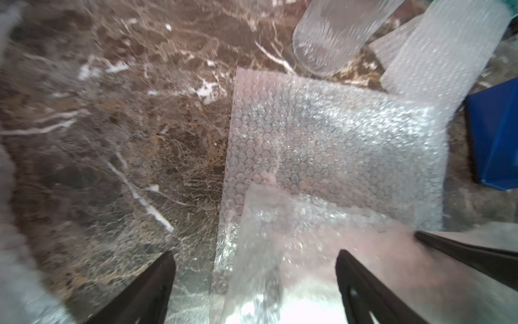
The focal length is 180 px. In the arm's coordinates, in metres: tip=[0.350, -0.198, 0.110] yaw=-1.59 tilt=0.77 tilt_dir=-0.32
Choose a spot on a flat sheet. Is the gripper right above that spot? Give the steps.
Flat sheet: pixel (336, 140)
Spot straight below the gripper: (228, 235)
Offset right in the picture ≈ 0.139 m
Offset up in the picture ≈ 0.107 m
Picture right, in the arm's axes = (cos(yaw), sin(yaw)) = (cos(-1.59), sin(-1.59)) = (-0.019, -1.000)
Picture up, in the arm's axes = (-sin(yaw), cos(yaw)) = (1.000, -0.019)
Move = offset right * picture right + offset up * picture up = 0.139 * (-0.019, -1.000) + 0.107 * (1.000, -0.019) = (0.104, -0.141) m
Target = tip + move = (0.350, -0.198) + (0.104, -0.141) = (0.454, -0.339) m
Length of the move = sqrt(0.104^2 + (-0.141)^2) = 0.175 m
Lined up (within 0.02 m)? 0.175 >= 0.02, so no
